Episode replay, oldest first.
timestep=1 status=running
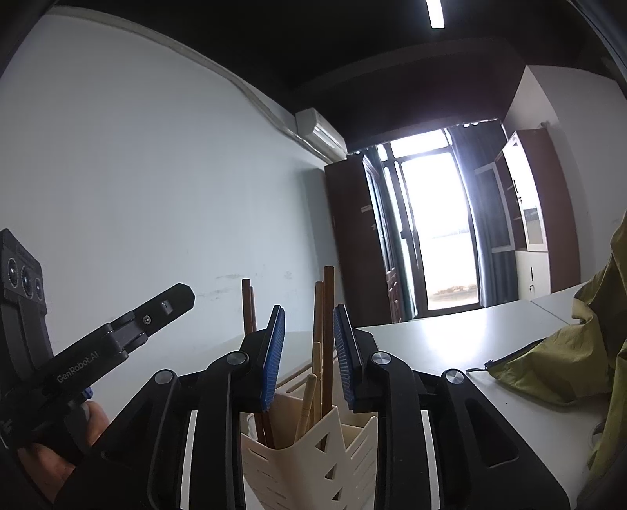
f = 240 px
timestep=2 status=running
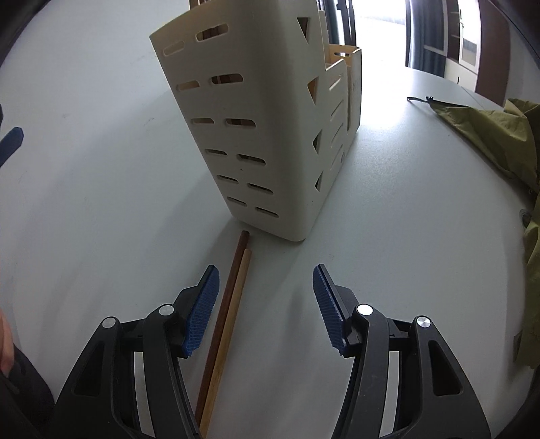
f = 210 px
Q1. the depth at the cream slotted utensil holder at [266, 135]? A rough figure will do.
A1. Roughly 0.1m from the viewpoint.

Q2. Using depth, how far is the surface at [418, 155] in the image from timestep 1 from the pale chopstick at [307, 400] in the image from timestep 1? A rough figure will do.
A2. Around 3.5m, point to point.

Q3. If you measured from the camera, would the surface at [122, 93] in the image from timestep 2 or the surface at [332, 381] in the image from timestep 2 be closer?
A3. The surface at [332, 381] in the image from timestep 2, it seems.

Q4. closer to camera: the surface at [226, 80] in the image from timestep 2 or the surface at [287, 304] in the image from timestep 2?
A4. The surface at [226, 80] in the image from timestep 2.

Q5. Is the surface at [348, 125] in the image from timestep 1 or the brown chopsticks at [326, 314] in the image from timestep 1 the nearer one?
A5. Closer: the brown chopsticks at [326, 314] in the image from timestep 1

